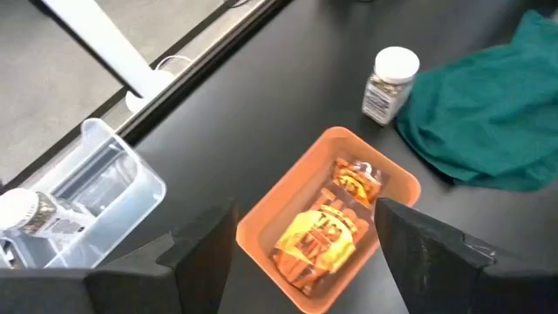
<question>Would the part of the green cloth at (477,118) be in the half of this photo touching the neighbouring image if the neighbour went on the left?</question>
<answer>no</answer>
<question>If the white-capped jar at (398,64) were moved farther out on its current side of the gripper, which way would it go in the image, left or right?</question>
<answer>right</answer>
